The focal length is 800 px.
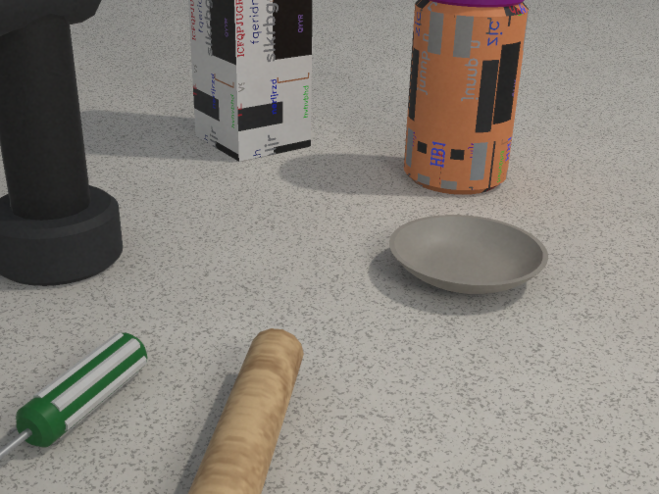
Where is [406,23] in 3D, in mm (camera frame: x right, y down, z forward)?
(111, -323, 1151)

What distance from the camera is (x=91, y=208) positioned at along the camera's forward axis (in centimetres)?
45.6

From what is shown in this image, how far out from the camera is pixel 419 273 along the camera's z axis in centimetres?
43.3

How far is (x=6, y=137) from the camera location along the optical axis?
42.3 cm

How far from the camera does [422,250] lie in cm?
48.3

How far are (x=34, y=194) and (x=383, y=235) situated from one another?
0.211 m

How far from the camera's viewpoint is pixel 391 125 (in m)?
0.719

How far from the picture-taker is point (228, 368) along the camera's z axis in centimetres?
37.9

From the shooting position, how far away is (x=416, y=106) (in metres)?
0.565

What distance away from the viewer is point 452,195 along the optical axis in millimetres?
576

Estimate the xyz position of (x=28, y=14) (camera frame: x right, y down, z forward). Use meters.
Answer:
(-0.146, -0.113, 0.388)

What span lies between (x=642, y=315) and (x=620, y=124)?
35.5cm

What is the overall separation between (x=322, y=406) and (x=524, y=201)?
0.278 metres

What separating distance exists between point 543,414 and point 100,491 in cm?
19.0

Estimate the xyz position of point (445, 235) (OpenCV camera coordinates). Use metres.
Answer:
(0.072, -0.007, 0.495)

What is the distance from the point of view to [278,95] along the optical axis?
2.047 ft

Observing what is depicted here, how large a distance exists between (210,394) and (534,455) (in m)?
0.144

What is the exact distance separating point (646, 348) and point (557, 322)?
46mm
